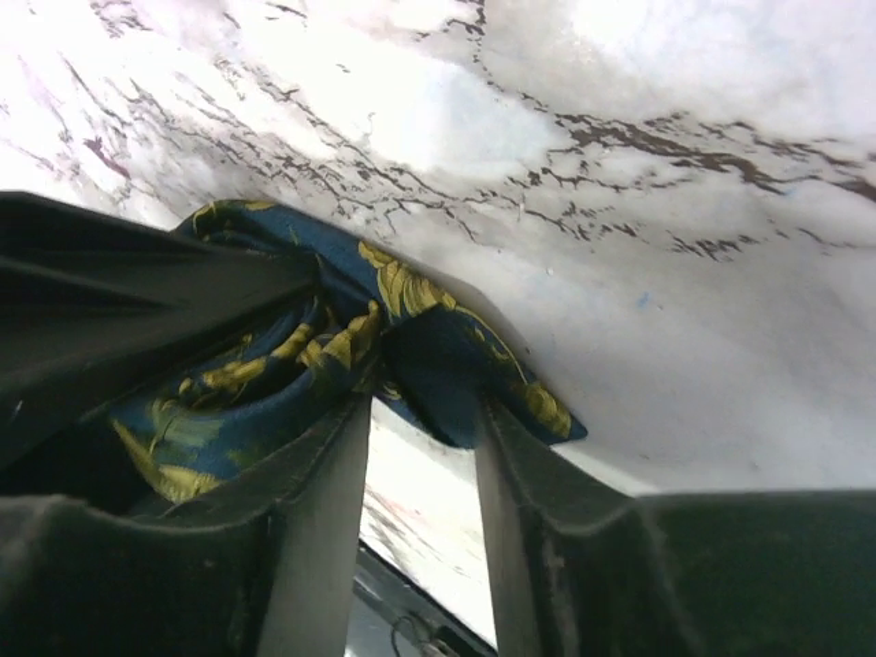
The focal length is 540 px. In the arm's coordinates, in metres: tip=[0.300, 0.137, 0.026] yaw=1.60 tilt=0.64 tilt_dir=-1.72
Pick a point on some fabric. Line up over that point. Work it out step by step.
Fabric: at (378, 331)
Spot straight below the gripper: (432, 388)
Gap right in the image ~ -0.013 m
Gap up in the image ~ 0.017 m
Image right, in the arm's axes = (cos(yaw), sin(yaw)) = (cos(1.60), sin(1.60)) = (-0.029, 1.000)
Image up, in the arm's axes = (-sin(yaw), cos(yaw)) = (-1.000, -0.029)
Move = gap right * image right + gap up * image up = -0.013 * (-0.029, 1.000) + 0.017 * (-1.000, -0.029) = (-0.017, -0.013) m
New position = tip + move = (0.300, 0.137) + (-0.017, -0.013) = (0.283, 0.124) m
Distance to move = sqrt((-0.017)**2 + (-0.013)**2) = 0.021 m
Already lined up (within 0.02 m)? 0.021 >= 0.02, so no
